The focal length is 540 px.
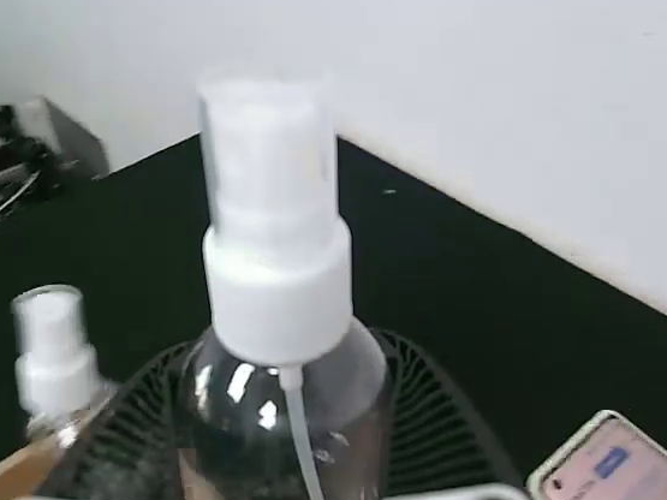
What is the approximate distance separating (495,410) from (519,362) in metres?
0.038

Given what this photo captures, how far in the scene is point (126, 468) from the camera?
0.086 m

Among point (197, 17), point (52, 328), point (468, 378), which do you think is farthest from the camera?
point (197, 17)

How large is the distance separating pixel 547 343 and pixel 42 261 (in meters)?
0.341

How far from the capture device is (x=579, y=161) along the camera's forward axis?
0.381 meters

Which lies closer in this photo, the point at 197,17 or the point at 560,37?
the point at 560,37

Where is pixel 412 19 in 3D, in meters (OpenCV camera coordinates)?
(0.057, -0.167, 0.397)

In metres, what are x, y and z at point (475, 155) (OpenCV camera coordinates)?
(0.111, -0.074, 0.431)

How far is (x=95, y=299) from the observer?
355 millimetres

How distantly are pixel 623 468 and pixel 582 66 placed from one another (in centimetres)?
23.4

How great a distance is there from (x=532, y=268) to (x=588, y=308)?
0.140 ft

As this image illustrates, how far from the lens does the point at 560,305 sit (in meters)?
0.362

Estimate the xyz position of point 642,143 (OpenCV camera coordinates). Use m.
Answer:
(0.194, -0.067, 0.350)

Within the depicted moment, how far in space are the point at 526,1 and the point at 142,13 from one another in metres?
0.450

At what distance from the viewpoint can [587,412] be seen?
1.020 ft

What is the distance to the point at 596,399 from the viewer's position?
318 mm

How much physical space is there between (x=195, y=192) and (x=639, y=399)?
1.086ft

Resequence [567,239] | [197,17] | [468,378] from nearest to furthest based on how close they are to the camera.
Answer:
1. [468,378]
2. [567,239]
3. [197,17]

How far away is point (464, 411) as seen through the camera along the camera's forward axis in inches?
3.83

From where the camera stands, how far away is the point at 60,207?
41.2cm

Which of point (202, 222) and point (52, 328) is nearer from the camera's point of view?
point (52, 328)

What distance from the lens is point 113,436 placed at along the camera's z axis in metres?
0.091

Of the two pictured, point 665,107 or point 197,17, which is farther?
point 197,17
